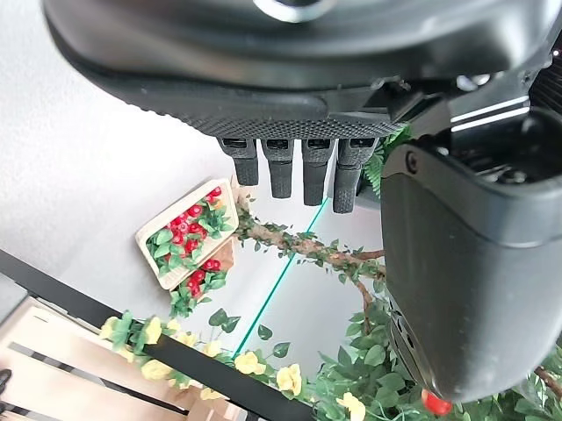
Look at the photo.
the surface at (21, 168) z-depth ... 55 cm.
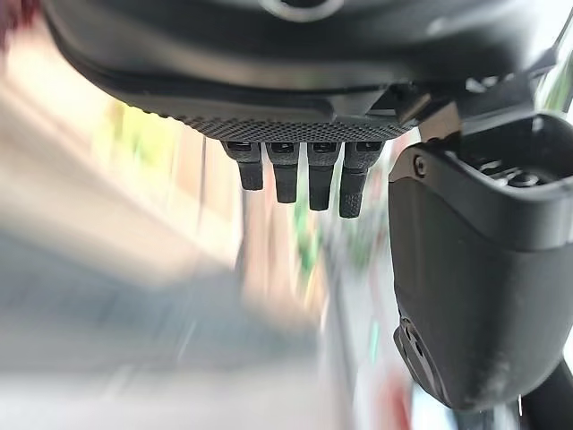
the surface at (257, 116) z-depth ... 6 cm.
